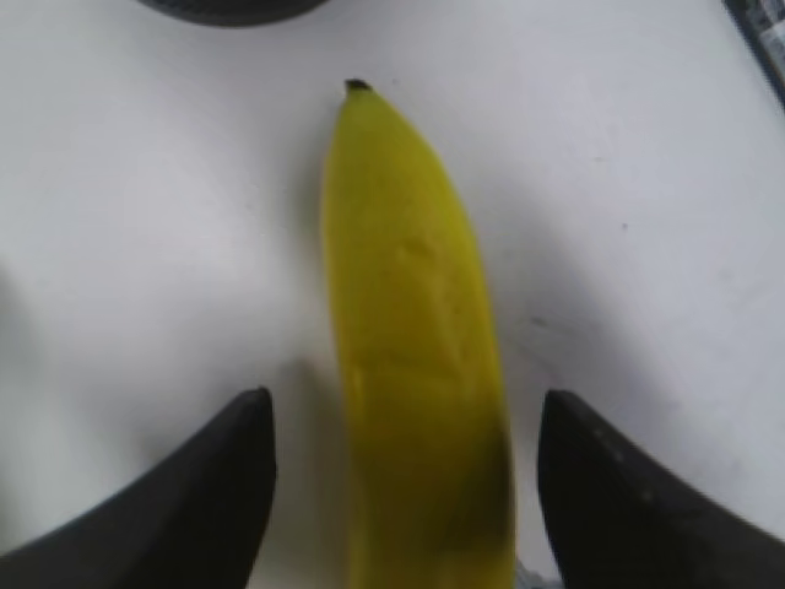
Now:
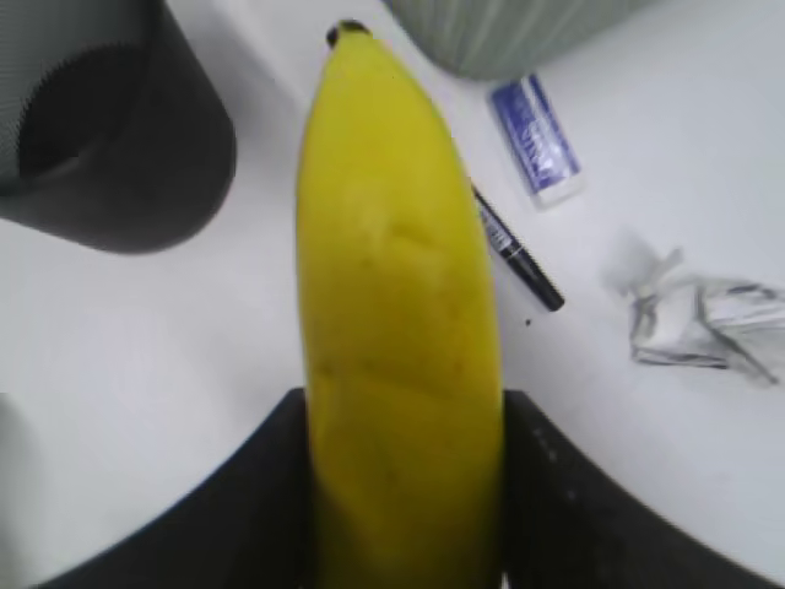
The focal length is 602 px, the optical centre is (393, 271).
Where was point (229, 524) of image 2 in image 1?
on the gripper
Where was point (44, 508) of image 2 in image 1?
[49, 422]
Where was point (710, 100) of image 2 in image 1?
out of view
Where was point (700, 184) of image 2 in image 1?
out of view
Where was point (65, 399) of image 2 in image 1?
[89, 261]
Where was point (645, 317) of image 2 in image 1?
out of view
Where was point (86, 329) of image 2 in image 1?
[127, 153]
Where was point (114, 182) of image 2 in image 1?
out of view
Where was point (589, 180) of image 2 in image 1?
out of view
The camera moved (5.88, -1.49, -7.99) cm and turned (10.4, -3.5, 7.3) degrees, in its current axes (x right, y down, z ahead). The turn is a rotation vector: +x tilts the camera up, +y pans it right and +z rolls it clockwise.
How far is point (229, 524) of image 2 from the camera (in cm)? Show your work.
Match in image 1: it moves with the camera, so can't triangulate
Depth: about 7.3 cm
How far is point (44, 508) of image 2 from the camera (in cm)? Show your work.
Match in image 1: (49, 422)
Lens distortion: small
Corrected for the turn = (49, 422) rotated by (-10.4, 3.5, -7.3) degrees = (104, 581)
Parallax in y = 581 - 508 = 73 px
Pixels from centre = 581 - 271 = 310 px
Depth = (focal length * move down - pixels from centre * move ahead) / parallax = (602 * (-1.49) - 310 * (-7.99)) / 73 = (-896.98 - (-2476.9)) / 73 = 1579.92 / 73 = 21.6 cm
